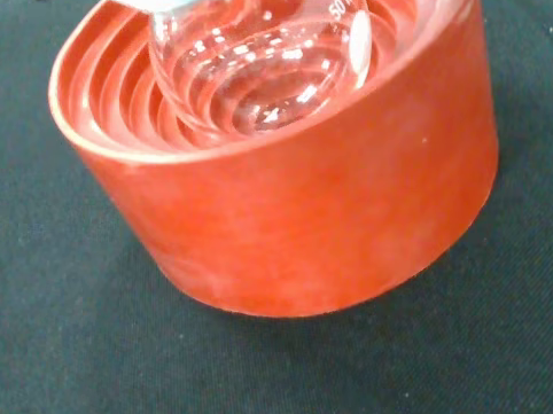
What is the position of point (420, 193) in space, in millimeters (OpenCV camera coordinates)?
(28, -3, 138)

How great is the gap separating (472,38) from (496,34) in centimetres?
7.1

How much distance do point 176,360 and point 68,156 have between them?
0.097m

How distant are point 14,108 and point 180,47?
0.129 m

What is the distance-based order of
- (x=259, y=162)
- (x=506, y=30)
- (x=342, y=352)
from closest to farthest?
(x=259, y=162) < (x=342, y=352) < (x=506, y=30)

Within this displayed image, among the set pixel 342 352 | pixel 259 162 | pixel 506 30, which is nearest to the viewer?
pixel 259 162

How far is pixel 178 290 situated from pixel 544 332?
3.27 inches

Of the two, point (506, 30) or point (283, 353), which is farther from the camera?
point (506, 30)

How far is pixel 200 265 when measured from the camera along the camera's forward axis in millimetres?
148

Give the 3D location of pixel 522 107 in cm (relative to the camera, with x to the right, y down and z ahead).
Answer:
(6.1, -2.5, 17.7)

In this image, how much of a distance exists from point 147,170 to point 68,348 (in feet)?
0.207

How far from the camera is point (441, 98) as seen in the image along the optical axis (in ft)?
0.429

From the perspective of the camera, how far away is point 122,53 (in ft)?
0.569

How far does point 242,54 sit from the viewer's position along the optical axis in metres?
0.154

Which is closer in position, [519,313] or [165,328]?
[519,313]

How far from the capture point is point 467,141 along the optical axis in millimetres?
144

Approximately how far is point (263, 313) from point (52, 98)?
0.215ft

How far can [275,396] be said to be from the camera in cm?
14.1

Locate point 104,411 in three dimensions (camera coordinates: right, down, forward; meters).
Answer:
(-0.037, 0.045, 0.152)

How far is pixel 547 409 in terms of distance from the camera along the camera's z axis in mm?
123

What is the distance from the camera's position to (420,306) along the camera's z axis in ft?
0.477

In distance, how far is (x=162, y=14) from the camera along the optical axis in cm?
15.0

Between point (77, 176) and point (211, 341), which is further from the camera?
point (77, 176)
